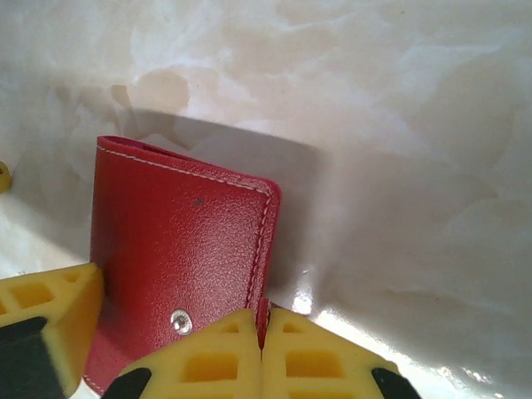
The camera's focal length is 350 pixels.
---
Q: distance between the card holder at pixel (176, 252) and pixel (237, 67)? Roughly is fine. Approximately 63 mm
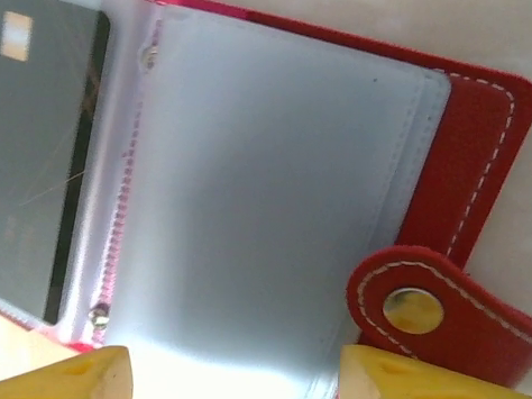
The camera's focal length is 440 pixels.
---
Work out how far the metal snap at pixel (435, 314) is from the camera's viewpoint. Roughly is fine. Approximately 82 mm
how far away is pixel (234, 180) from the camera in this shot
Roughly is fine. Approximately 97 mm
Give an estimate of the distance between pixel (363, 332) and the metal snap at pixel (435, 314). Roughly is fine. Approximately 15 mm
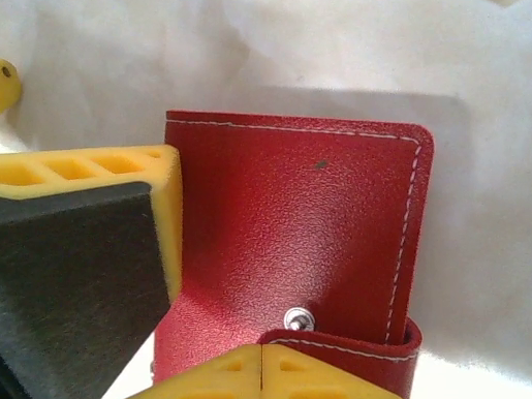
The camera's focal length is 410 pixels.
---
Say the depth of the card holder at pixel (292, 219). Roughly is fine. Approximately 100 mm
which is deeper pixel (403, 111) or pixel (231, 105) Pixel (231, 105)
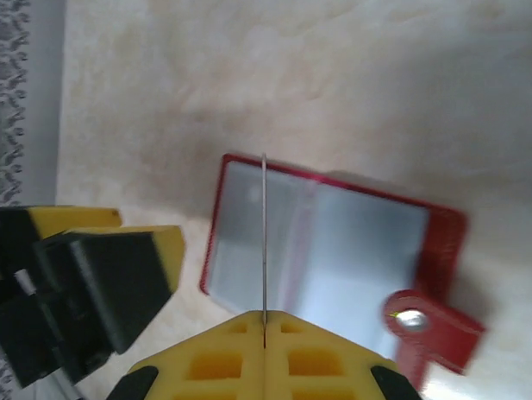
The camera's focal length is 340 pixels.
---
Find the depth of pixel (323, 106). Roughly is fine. Approximately 191 mm
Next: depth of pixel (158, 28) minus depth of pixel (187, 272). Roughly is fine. Approximately 42 mm
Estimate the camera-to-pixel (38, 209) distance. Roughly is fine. Approximately 234 mm
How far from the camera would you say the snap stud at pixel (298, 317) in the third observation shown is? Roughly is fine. Approximately 101 mm
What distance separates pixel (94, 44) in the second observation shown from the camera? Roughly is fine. Approximately 100 mm
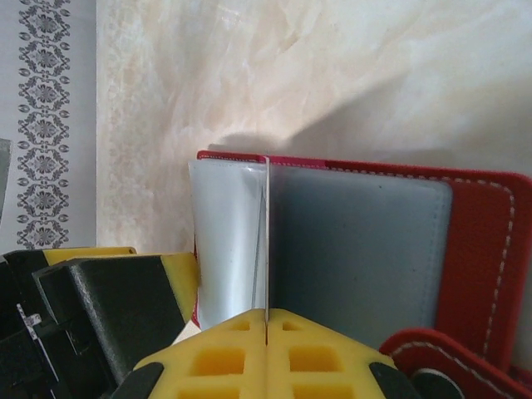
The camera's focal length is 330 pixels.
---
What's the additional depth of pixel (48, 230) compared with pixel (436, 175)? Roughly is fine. Approximately 455 mm
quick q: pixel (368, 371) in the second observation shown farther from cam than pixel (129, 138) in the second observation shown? No
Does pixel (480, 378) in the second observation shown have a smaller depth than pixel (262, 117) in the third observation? Yes
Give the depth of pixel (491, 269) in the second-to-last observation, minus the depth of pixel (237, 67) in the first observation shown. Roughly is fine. 21 mm
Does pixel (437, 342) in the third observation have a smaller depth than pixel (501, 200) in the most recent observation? No
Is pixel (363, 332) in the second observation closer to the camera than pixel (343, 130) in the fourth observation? Yes
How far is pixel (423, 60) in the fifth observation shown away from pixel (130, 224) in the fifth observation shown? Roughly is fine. Approximately 319 mm
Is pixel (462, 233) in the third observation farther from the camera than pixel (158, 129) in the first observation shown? No
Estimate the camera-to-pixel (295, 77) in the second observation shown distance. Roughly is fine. Approximately 91 mm
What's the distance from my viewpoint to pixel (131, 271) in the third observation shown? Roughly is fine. Approximately 82 mm
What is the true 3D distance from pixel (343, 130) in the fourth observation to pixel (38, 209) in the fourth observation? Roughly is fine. Approximately 211 mm
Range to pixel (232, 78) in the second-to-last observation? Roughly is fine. Approximately 244 mm
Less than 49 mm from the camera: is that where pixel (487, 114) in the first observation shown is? No
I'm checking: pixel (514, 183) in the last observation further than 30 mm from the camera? Yes
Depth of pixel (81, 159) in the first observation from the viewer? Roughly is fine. Approximately 153 mm
